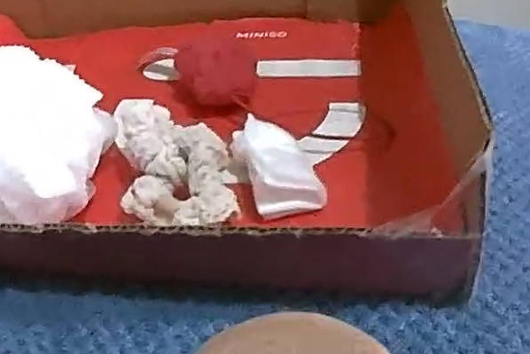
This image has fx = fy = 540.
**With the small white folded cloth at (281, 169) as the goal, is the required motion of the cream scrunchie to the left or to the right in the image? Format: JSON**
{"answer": "right"}

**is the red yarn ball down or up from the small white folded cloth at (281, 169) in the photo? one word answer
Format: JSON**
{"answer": "up"}

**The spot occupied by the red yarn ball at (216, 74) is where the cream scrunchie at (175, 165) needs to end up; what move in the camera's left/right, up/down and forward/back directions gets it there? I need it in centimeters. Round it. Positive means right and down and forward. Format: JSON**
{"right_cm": 1, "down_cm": -6, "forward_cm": 5}

